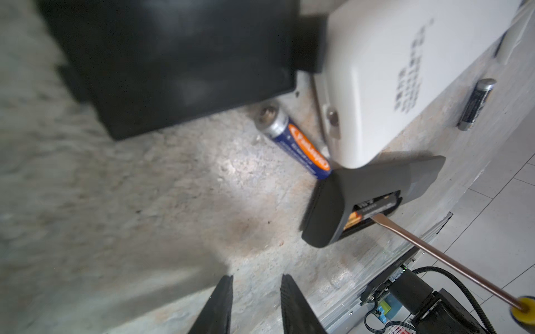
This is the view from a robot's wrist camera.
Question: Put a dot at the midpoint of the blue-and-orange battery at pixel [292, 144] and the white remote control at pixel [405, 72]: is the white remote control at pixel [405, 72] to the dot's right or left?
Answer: right

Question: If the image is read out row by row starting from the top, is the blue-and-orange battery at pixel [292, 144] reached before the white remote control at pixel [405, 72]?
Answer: no

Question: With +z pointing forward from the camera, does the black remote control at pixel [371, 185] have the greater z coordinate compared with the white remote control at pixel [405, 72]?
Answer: yes

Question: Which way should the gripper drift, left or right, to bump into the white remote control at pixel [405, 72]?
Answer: right

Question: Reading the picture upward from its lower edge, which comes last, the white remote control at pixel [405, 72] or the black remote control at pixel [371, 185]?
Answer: the white remote control

